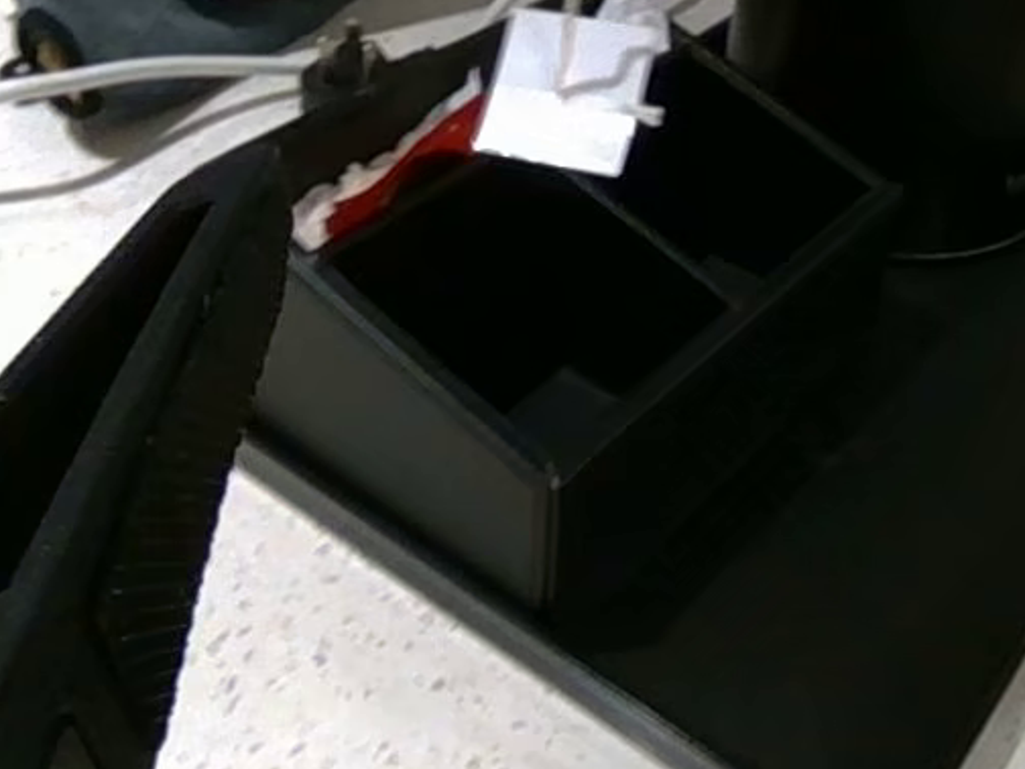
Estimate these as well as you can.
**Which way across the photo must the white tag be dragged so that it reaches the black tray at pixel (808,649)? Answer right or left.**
right

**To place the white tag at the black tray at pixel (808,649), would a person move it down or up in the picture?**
down

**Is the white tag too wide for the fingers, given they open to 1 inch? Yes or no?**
yes

